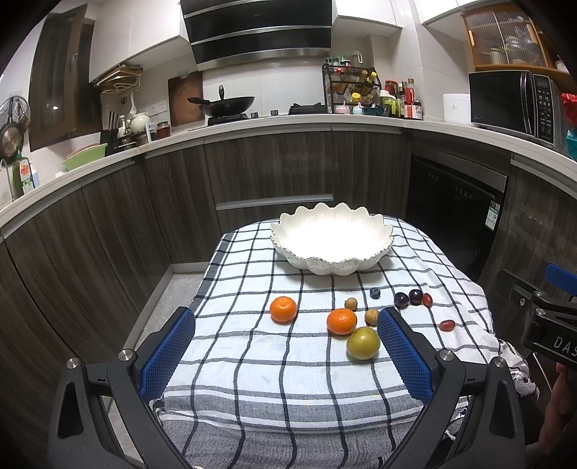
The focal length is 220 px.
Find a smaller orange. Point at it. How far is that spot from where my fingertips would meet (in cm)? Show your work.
Where the fingertips would meet: pixel (285, 303), depth ≈ 13.1 cm
Smaller orange: pixel (283, 306), depth ≈ 34.6 cm
Ahead = object depth - fingertip depth = 34.6 - 13.1 = 21.5 cm
Right of the fingertips ≈ -0.4 cm
Down from the fingertips ≈ 6.3 cm
Distance = √(ahead² + right² + down²) = √(21.5² + (-0.4)² + 6.3²) = 22.4 cm
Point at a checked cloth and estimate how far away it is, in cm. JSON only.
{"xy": [257, 391], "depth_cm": 24.7}
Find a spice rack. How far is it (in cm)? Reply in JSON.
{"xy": [339, 80], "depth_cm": 103.7}
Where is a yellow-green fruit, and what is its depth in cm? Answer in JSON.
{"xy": [363, 344], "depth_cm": 25.7}
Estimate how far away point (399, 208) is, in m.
1.065
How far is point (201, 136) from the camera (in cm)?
88.3
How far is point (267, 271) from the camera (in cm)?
48.6
